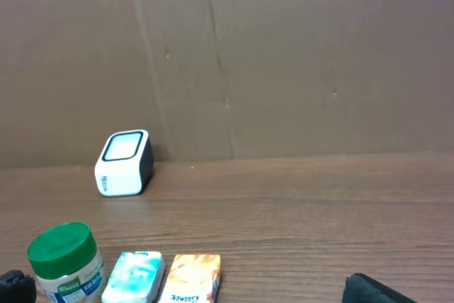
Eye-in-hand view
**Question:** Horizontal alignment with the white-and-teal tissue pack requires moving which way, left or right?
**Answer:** left

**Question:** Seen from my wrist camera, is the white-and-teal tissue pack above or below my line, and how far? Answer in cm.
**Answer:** down 17.7 centimetres

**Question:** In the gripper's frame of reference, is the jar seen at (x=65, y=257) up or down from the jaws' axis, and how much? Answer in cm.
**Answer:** down 13.2 centimetres

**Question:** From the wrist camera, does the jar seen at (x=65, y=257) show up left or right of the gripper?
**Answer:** left

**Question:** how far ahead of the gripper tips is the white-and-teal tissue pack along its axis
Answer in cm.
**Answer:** around 17.0 centimetres

